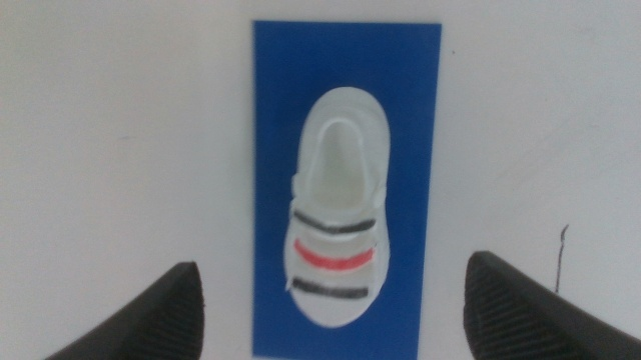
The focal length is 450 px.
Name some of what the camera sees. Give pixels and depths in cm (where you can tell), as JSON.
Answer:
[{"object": "blue mat", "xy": [270, 119], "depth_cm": 24.6}, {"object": "shoe", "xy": [338, 204]}]

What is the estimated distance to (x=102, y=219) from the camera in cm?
26.8

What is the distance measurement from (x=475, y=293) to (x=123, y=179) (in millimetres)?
216

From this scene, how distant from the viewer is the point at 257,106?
24.6 cm

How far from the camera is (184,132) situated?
254mm

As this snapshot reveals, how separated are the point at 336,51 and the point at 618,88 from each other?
138 mm

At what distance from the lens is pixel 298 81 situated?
0.787ft

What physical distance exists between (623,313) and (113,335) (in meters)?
0.25

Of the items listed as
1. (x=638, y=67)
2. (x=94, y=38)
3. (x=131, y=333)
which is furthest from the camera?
(x=94, y=38)

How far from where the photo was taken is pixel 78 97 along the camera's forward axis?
0.846 ft

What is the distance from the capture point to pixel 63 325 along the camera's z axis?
0.925 ft

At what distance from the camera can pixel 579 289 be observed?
0.24 meters

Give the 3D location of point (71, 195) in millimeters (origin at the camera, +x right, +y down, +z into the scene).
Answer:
(-146, 9, 269)

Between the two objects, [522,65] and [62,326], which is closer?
[522,65]

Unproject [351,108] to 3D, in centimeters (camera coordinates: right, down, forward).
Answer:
(1.6, -3.7, 23.0)

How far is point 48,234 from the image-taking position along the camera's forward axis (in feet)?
0.90

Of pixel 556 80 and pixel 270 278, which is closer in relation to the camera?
pixel 556 80

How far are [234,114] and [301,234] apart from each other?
7.7 centimetres
